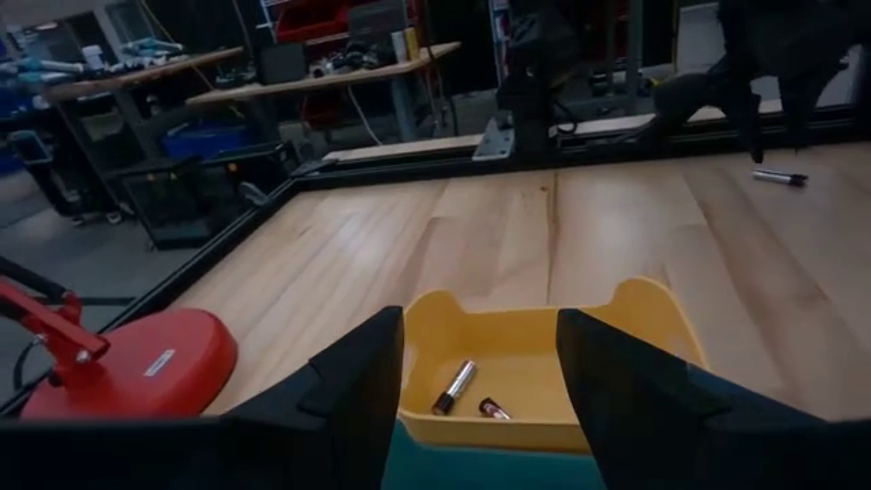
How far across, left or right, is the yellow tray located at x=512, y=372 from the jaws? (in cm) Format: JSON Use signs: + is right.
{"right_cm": 3.8}
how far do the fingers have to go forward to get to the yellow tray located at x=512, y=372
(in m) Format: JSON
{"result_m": 0.147}
